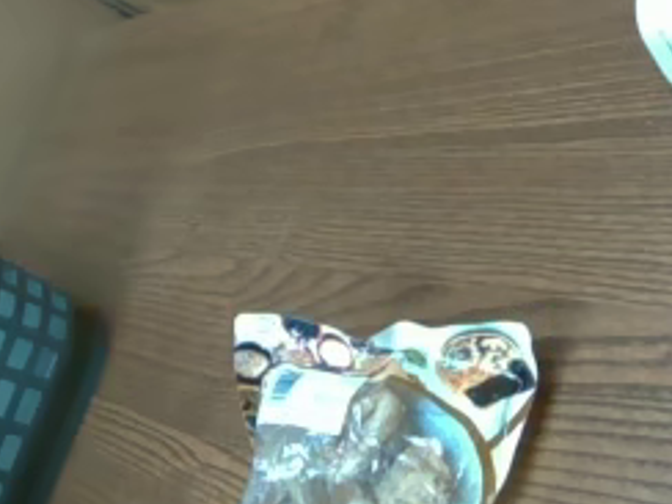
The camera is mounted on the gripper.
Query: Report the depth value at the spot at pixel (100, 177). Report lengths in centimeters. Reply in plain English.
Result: Close to 84.0 cm.
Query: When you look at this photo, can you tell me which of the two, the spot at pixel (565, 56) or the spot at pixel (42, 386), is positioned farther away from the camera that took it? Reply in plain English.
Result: The spot at pixel (42, 386), by depth.
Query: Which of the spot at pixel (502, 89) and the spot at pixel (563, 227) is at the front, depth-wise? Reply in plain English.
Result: Looks like the spot at pixel (563, 227).
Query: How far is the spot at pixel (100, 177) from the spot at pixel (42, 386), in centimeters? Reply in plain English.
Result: Straight line: 25.3 cm.
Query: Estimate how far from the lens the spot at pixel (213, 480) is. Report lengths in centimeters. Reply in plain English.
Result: 54.5 cm from the camera.
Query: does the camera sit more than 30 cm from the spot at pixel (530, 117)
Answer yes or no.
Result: Yes
